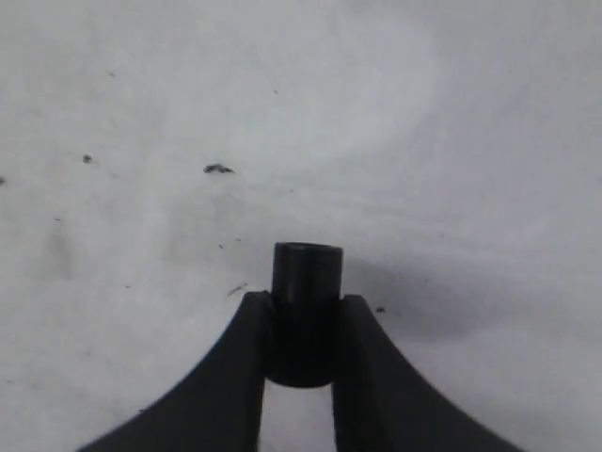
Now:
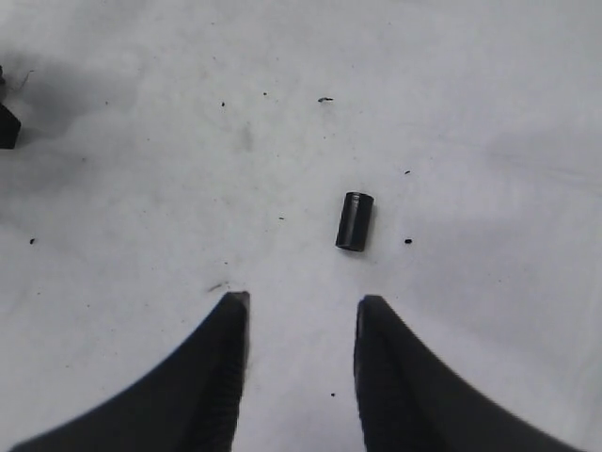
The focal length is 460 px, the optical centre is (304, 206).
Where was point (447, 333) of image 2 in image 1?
out of view
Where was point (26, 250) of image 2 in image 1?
out of view
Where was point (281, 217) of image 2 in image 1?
hidden
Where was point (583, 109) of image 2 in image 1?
out of view
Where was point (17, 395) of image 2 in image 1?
out of view
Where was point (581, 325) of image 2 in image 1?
out of view
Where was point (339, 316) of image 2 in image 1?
out of view
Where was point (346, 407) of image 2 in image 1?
out of view
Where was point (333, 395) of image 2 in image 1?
out of view
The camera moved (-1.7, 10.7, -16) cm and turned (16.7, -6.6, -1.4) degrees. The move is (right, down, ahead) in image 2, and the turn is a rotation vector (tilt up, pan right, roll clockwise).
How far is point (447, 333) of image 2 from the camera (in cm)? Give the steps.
Same point in image 1: out of view, so can't triangulate
Estimated depth ≈ 27.8 cm
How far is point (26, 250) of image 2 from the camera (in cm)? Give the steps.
Same point in image 1: out of view, so can't triangulate
Estimated depth ≈ 31.1 cm
